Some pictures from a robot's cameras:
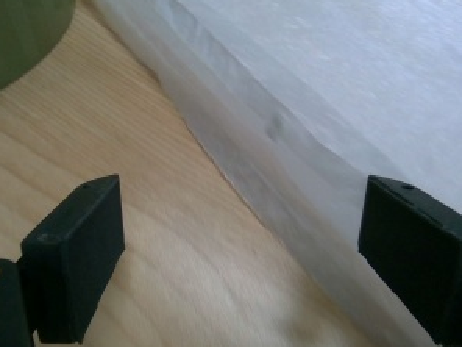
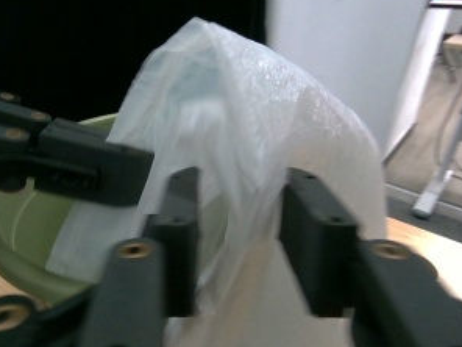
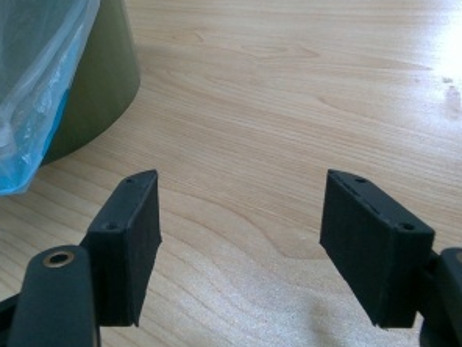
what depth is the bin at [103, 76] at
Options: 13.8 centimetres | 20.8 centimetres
20.8 centimetres
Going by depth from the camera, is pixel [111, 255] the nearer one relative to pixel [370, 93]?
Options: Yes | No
Yes
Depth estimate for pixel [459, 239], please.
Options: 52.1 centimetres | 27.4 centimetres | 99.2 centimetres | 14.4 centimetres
14.4 centimetres
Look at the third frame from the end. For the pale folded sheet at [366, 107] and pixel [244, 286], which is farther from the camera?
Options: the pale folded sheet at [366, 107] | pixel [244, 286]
the pale folded sheet at [366, 107]
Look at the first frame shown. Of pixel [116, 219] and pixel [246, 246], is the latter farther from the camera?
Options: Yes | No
Yes
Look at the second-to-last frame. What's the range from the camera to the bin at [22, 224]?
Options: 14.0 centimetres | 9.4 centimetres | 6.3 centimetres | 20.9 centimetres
20.9 centimetres
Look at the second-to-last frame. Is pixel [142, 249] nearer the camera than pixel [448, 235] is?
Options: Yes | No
Yes
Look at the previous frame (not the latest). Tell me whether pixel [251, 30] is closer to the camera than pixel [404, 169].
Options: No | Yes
Yes
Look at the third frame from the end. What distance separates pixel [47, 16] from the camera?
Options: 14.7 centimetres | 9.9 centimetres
14.7 centimetres
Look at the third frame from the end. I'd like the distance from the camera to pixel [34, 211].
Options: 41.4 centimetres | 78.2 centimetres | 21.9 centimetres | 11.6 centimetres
11.6 centimetres
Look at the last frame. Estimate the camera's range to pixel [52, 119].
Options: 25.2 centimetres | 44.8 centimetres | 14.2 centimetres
14.2 centimetres
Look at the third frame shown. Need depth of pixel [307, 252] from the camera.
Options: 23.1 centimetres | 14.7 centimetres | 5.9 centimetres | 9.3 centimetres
14.7 centimetres
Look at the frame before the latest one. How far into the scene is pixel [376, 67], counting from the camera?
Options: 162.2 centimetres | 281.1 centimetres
162.2 centimetres
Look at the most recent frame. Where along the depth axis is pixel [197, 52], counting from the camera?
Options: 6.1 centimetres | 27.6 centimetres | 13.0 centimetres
27.6 centimetres
